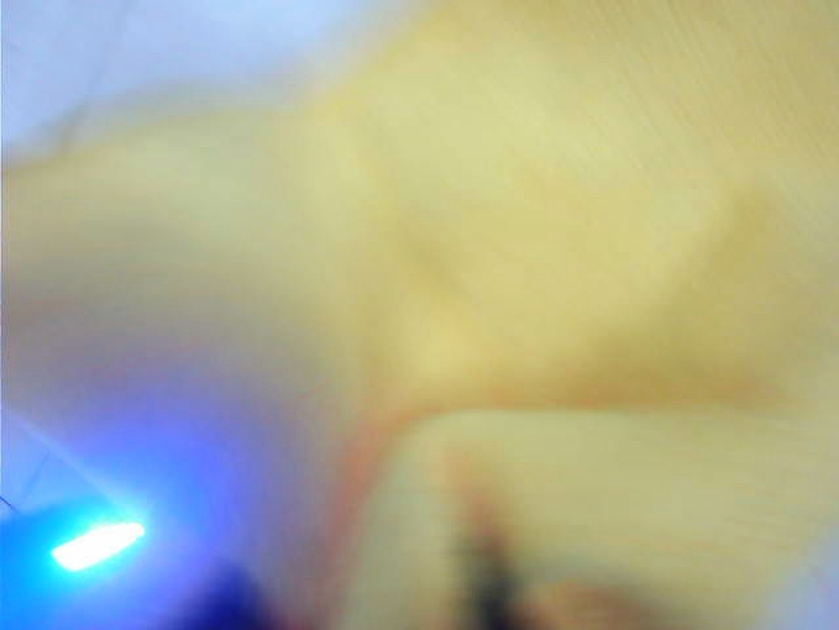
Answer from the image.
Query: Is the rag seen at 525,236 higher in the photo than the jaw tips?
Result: yes
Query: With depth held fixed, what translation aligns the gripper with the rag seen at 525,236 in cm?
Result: 3.1 cm to the right, 2.3 cm up
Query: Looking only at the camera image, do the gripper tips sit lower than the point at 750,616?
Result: no
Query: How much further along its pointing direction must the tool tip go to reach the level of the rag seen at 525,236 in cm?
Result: 6.8 cm
